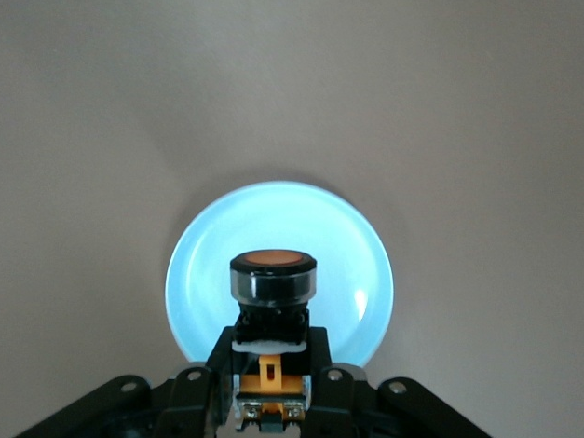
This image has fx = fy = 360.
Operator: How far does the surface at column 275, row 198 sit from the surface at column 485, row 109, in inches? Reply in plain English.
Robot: About 7.5in.
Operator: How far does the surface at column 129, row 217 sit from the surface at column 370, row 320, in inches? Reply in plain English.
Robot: About 8.7in.
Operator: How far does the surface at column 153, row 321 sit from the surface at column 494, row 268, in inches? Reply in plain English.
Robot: About 12.1in.
